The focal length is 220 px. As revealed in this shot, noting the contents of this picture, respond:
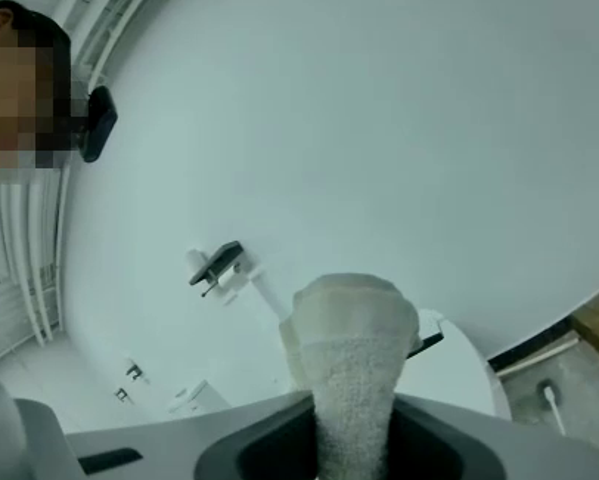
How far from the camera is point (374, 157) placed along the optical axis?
2.222 ft

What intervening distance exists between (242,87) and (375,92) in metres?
0.493

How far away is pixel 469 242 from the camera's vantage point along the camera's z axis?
1.938 feet

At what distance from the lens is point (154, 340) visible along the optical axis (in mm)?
1408

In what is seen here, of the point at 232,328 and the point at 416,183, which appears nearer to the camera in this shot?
the point at 416,183

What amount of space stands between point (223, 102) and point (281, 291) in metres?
0.792

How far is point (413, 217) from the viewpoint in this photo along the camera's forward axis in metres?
0.656

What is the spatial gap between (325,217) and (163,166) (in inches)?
33.14

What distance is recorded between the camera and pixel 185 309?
3.834 feet

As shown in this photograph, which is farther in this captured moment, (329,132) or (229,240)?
(229,240)

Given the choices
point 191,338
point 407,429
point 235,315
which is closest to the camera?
point 407,429

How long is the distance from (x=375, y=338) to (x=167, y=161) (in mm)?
1221

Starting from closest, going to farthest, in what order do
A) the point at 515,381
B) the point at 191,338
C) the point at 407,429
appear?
the point at 407,429 < the point at 515,381 < the point at 191,338

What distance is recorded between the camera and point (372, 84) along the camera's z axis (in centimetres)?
64.0

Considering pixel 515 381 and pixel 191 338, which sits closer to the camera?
pixel 515 381

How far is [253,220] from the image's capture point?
0.888m

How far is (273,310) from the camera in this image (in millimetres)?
871

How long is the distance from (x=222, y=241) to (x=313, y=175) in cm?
48.2

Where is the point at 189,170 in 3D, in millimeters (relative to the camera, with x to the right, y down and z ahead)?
(-483, -310, 971)

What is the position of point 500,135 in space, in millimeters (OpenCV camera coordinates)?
(593, -364, 503)

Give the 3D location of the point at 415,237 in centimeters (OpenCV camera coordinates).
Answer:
(37.2, -2.0, 66.3)

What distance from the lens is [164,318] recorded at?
127.8 centimetres

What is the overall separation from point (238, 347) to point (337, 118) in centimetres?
110.5
